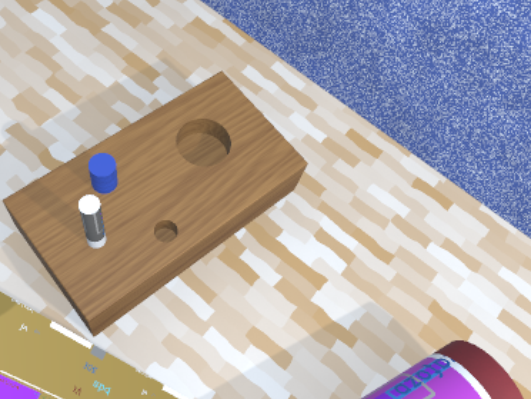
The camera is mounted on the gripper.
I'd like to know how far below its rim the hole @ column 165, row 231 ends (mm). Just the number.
12

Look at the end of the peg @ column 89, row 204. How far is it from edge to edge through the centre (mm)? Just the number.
9

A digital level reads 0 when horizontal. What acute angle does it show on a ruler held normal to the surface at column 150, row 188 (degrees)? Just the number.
90

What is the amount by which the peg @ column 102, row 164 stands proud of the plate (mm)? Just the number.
20

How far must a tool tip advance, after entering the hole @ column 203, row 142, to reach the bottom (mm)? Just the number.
16

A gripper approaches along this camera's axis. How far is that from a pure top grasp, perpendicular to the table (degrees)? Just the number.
27

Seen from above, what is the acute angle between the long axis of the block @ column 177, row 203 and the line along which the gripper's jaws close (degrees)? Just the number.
37

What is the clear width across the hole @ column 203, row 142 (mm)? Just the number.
31

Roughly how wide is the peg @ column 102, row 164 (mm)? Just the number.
14

